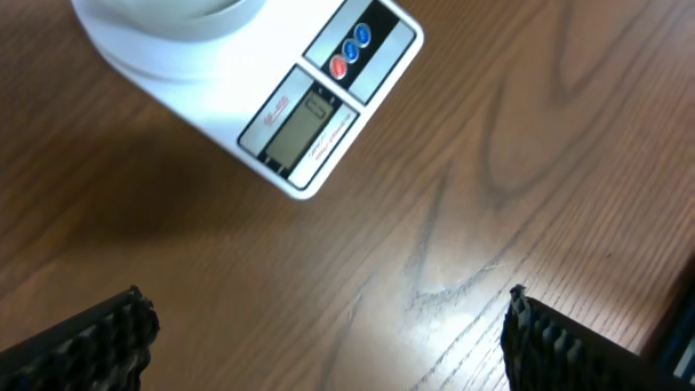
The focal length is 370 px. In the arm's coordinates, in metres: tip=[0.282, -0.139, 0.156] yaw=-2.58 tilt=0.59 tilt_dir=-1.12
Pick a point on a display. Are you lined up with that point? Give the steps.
Display: at (314, 110)
Going straight down, the gripper lands at: (313, 263)
Error right in the picture ≈ -0.001 m
Error up in the picture ≈ 0.103 m
Picture right, in the arm's axes = (cos(yaw), sin(yaw)) = (cos(-2.58), sin(-2.58)) = (-0.846, -0.533)
Picture up, in the arm's axes = (-sin(yaw), cos(yaw)) = (0.533, -0.846)
Move = error right * picture right + error up * picture up = -0.001 * (-0.846, -0.533) + 0.103 * (0.533, -0.846) = (0.056, -0.087) m
Target = tip + move = (0.282, -0.139) + (0.056, -0.087) = (0.338, -0.226) m
Length of the move = sqrt(0.056^2 + (-0.087)^2) = 0.103 m
Lined up (within 0.02 m)? 0.103 >= 0.02, so no
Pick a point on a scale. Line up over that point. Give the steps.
Scale: at (272, 58)
Going straight down, the gripper lands at: (313, 263)
Error right in the picture ≈ -0.029 m
Error up in the picture ≈ 0.135 m
Picture right, in the arm's axes = (cos(yaw), sin(yaw)) = (cos(-2.58), sin(-2.58)) = (-0.846, -0.533)
Picture up, in the arm's axes = (-sin(yaw), cos(yaw)) = (0.533, -0.846)
Move = error right * picture right + error up * picture up = -0.029 * (-0.846, -0.533) + 0.135 * (0.533, -0.846) = (0.096, -0.099) m
Target = tip + move = (0.282, -0.139) + (0.096, -0.099) = (0.378, -0.238) m
Length of the move = sqrt(0.096^2 + (-0.099)^2) = 0.138 m
Lined up before the move (within 0.02 m)? 0.138 >= 0.02, so no
